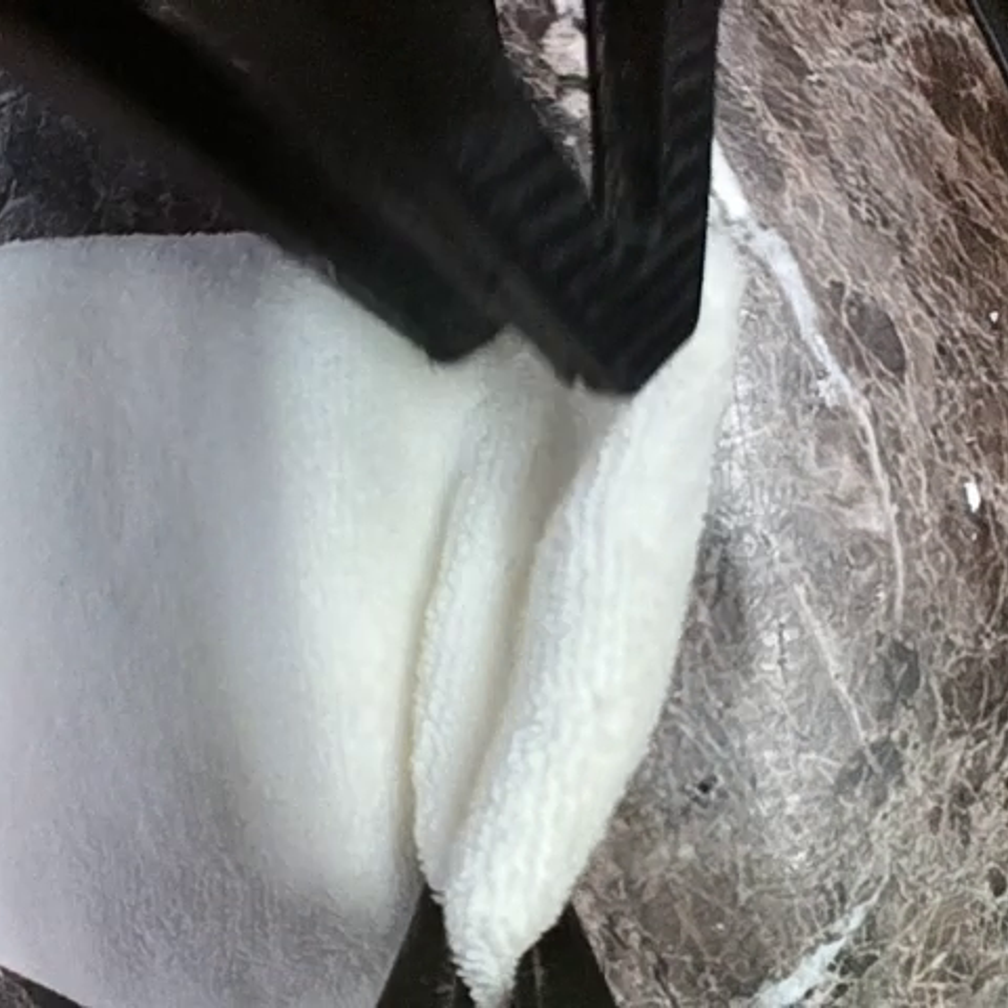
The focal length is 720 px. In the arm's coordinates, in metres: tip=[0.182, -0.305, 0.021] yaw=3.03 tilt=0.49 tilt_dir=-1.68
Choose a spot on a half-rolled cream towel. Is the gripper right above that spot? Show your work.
Half-rolled cream towel: at (236, 614)
Going straight down, the gripper lands at: (495, 888)
Error right in the picture ≈ -0.037 m
Error up in the picture ≈ 0.039 m
Picture right, in the arm's axes = (cos(yaw), sin(yaw)) = (cos(3.03), sin(3.03)) = (-0.994, 0.111)
Picture up, in the arm's axes = (-sin(yaw), cos(yaw)) = (-0.111, -0.994)
Move = error right · picture right + error up · picture up = -0.037 · (-0.994, 0.111) + 0.039 · (-0.111, -0.994) = (0.032, -0.043) m
Goal = tip + move = (0.182, -0.305) + (0.032, -0.043) = (0.214, -0.348) m
Length of the move = √(0.032² + (-0.043)²) = 0.054 m
Lined up (within 0.02 m)? 0.054 ≥ 0.02, so no
